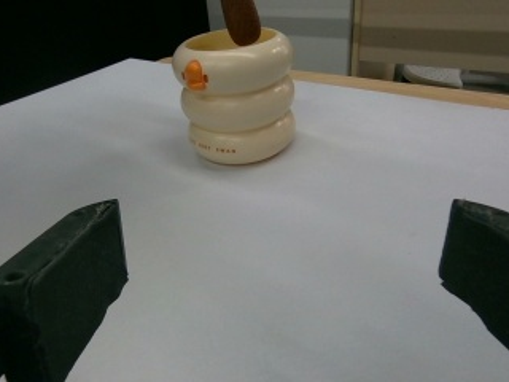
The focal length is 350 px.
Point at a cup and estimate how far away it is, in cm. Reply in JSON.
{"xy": [233, 77], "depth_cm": 26.1}
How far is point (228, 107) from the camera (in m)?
0.28
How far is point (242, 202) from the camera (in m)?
0.27
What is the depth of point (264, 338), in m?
0.18
